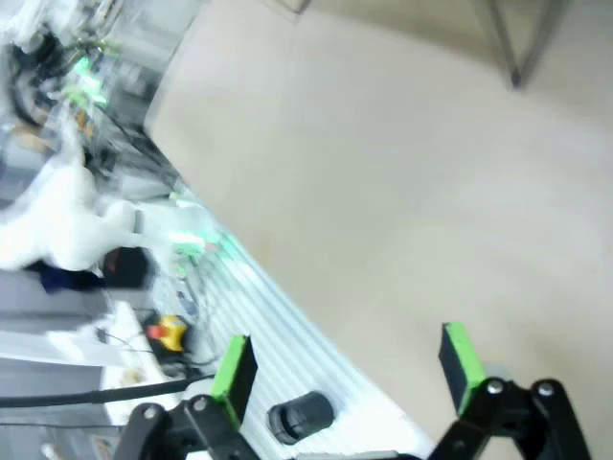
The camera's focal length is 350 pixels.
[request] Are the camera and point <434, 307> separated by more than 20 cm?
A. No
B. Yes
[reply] B.
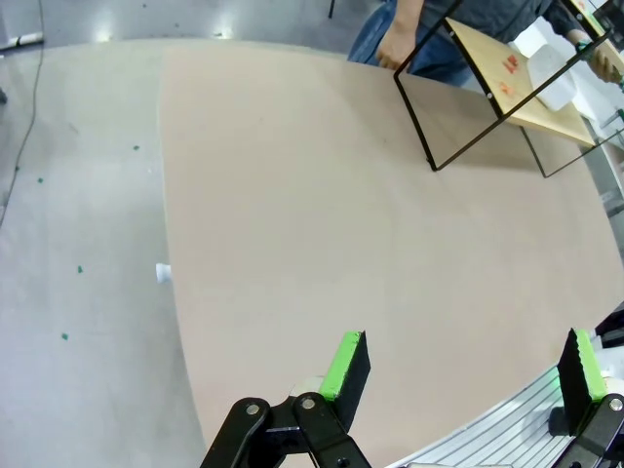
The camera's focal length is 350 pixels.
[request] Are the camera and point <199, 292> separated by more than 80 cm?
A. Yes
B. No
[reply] B.
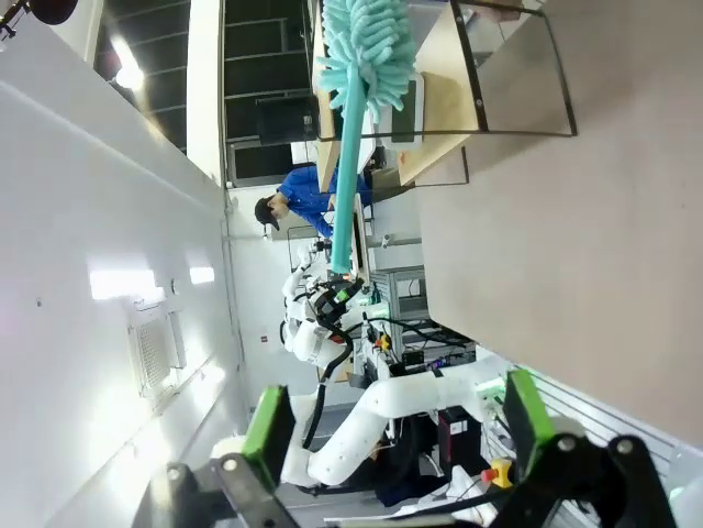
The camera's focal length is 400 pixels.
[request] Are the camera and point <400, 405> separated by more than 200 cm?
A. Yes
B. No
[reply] B.
